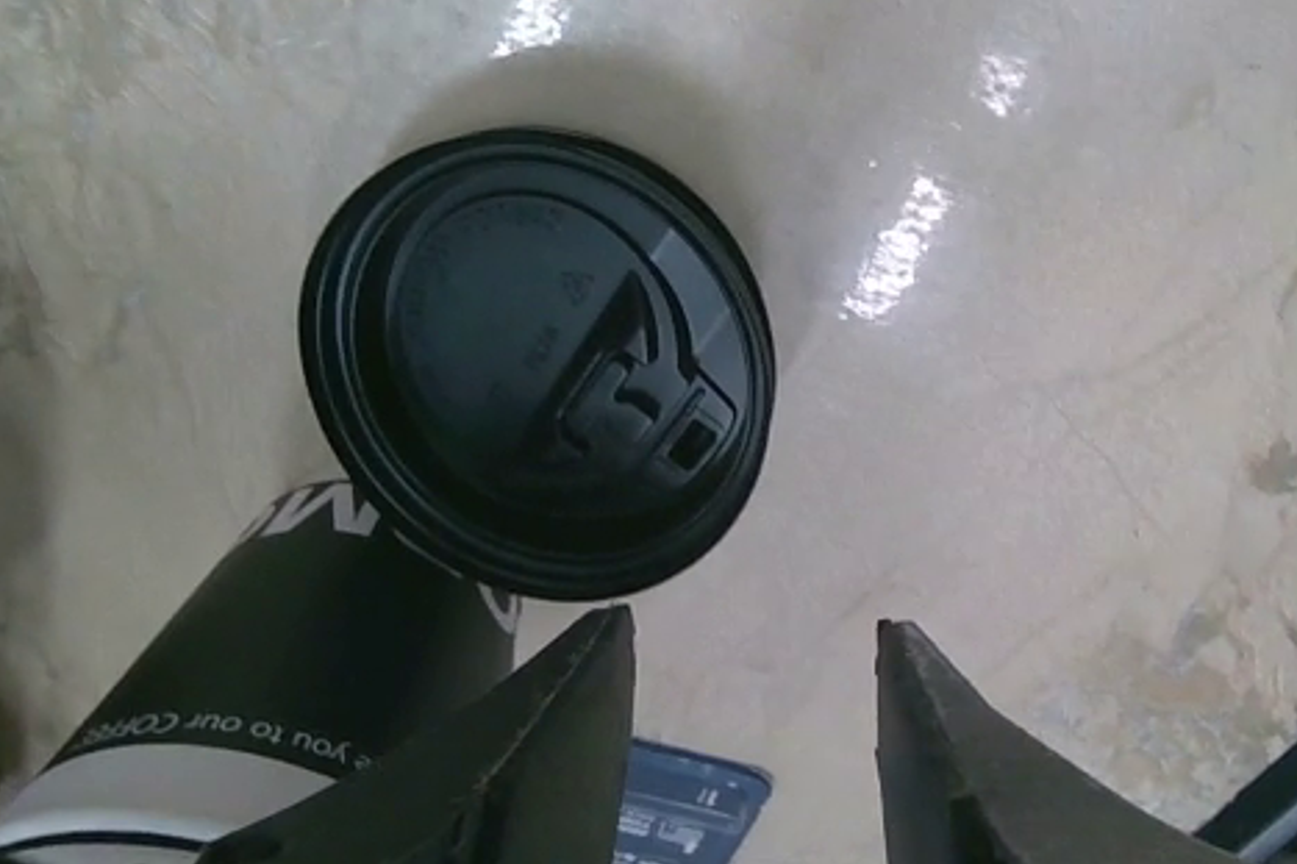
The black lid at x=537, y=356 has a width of 91 millimetres.
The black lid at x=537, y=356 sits 219 millimetres from the camera.
